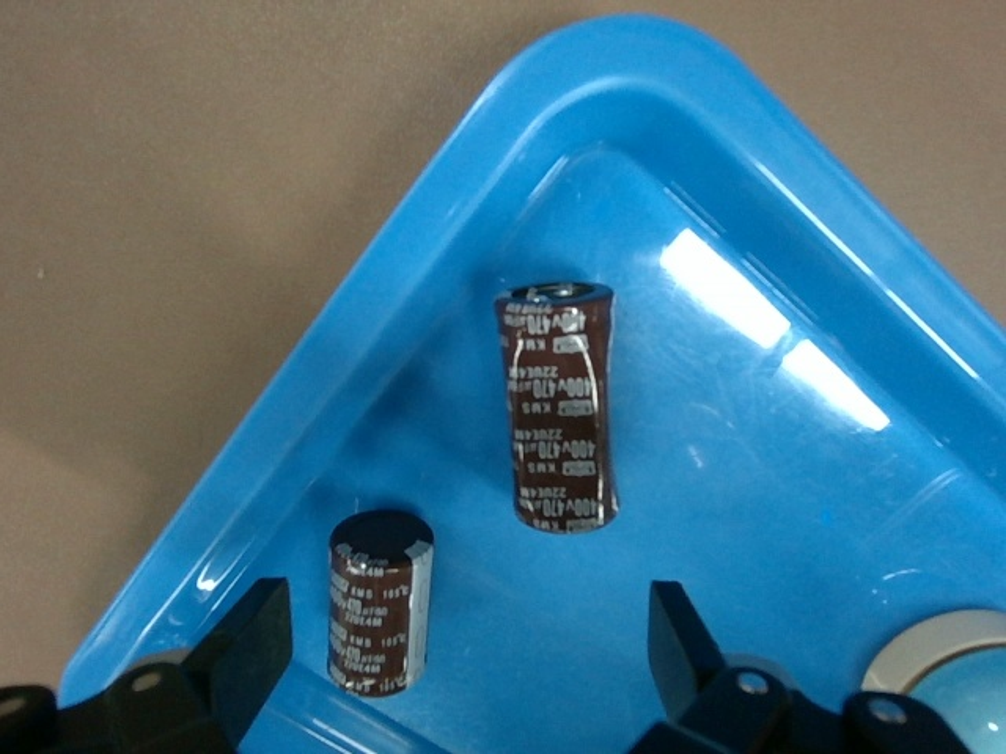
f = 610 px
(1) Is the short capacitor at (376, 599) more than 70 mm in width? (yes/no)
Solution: No.
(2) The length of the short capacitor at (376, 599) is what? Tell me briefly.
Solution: The span of the short capacitor at (376, 599) along its longest direction is 53 mm.
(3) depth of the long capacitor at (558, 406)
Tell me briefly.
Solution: The long capacitor at (558, 406) is at a depth of 149 mm.
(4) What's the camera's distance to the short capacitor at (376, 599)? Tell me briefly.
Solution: The z-distance from the camera to the short capacitor at (376, 599) is 166 mm.
